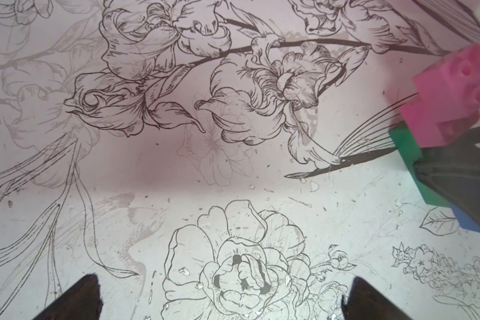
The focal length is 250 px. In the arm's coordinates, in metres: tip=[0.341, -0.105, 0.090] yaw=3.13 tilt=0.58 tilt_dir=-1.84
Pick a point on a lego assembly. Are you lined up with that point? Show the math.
Lego assembly: pixel (426, 116)
Going straight down, the gripper lands at: (205, 238)
Gap right in the image ≈ 0.138 m
Gap up in the image ≈ 0.076 m
Image right, in the arm's axes = (cos(yaw), sin(yaw)) = (cos(3.13), sin(3.13)) = (-1.000, 0.012)
Image up, in the arm's axes = (-sin(yaw), cos(yaw)) = (-0.012, -1.000)
Move = gap right * image right + gap up * image up = 0.138 * (-1.000, 0.012) + 0.076 * (-0.012, -1.000) = (-0.139, -0.074) m
Goal = tip + move = (0.341, -0.105) + (-0.139, -0.074) = (0.202, -0.179) m
Length of the move = sqrt((-0.139)^2 + (-0.074)^2) = 0.157 m
Lined up (within 0.02 m)? 0.157 >= 0.02, so no
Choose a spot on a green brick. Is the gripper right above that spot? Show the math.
Green brick: pixel (405, 147)
Going straight down, the gripper lands at: (205, 238)
Gap right in the image ≈ 0.152 m
Gap up in the image ≈ 0.060 m
Image right, in the arm's axes = (cos(yaw), sin(yaw)) = (cos(3.13), sin(3.13)) = (-1.000, 0.012)
Image up, in the arm's axes = (-sin(yaw), cos(yaw)) = (-0.012, -1.000)
Move = gap right * image right + gap up * image up = 0.152 * (-1.000, 0.012) + 0.060 * (-0.012, -1.000) = (-0.153, -0.058) m
Goal = tip + move = (0.341, -0.105) + (-0.153, -0.058) = (0.188, -0.163) m
Length of the move = sqrt((-0.153)^2 + (-0.058)^2) = 0.164 m
Lined up (within 0.02 m)? 0.164 >= 0.02, so no
